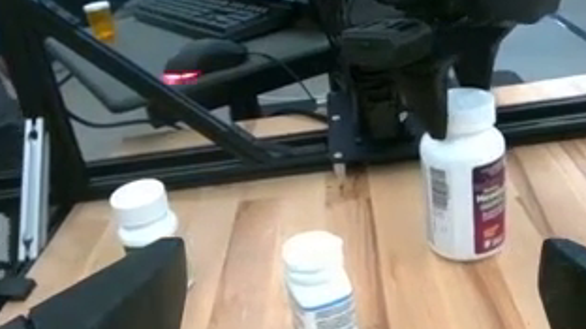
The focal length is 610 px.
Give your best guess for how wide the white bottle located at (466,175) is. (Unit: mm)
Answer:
61 mm
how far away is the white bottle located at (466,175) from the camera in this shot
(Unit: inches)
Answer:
18.0 in
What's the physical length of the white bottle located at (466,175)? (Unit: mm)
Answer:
138 mm
